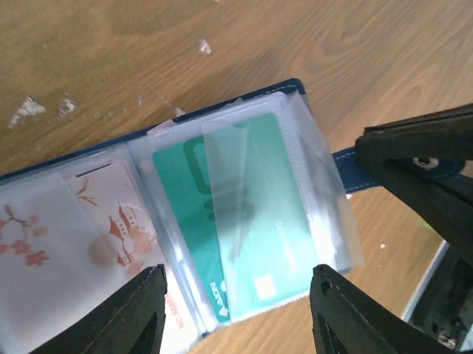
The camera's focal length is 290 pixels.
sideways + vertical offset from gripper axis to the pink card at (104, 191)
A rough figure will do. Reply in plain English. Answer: Move 5 centimeters to the left and 2 centimeters up.
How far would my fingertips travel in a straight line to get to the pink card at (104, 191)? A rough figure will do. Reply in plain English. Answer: It's 6 centimeters.
